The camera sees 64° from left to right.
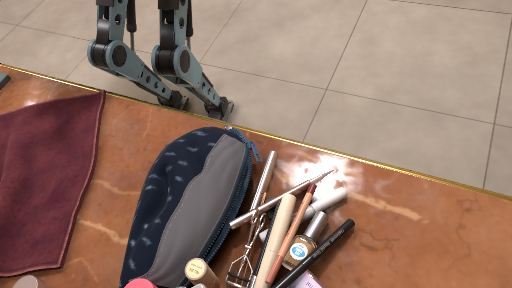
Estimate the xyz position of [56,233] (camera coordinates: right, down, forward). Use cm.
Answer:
(-25.0, 11.2, 51.0)

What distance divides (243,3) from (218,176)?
1.740 m

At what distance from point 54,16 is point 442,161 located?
2.108 metres

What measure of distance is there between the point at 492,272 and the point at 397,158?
101.1cm

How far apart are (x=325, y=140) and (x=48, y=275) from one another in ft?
3.680

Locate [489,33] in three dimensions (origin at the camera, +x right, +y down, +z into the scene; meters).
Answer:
(0.942, -0.446, 1.640)

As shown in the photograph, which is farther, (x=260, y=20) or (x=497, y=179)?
(x=260, y=20)

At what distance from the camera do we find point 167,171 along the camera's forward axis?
1.633 feet

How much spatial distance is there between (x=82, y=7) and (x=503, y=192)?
2201mm

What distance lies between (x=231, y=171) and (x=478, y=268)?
0.275 metres

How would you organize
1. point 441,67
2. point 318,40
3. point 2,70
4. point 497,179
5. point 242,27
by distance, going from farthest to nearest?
point 242,27 > point 318,40 > point 441,67 > point 497,179 > point 2,70

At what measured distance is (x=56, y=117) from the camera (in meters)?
0.634

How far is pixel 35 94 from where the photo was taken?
68.2 centimetres

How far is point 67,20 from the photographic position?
2215mm

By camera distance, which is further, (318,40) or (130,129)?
(318,40)

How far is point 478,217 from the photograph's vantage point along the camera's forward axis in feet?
1.436

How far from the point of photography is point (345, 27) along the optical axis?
1805mm

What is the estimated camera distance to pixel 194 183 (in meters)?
0.458

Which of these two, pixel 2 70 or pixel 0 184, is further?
pixel 2 70

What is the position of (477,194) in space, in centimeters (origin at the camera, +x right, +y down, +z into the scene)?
(24.7, 5.6, 45.3)

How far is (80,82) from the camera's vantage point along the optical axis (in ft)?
6.216

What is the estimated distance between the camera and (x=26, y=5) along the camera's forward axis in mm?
2380

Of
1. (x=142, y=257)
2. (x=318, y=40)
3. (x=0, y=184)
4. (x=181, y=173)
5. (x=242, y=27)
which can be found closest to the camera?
(x=142, y=257)
